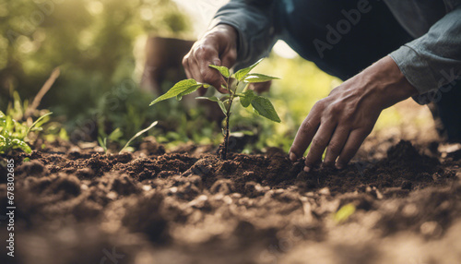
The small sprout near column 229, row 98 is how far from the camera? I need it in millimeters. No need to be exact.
~535 millimetres
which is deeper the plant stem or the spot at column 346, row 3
the spot at column 346, row 3
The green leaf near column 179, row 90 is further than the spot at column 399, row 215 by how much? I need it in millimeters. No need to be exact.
~144 millimetres
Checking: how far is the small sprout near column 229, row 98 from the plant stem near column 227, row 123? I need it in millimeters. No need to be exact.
~37 millimetres
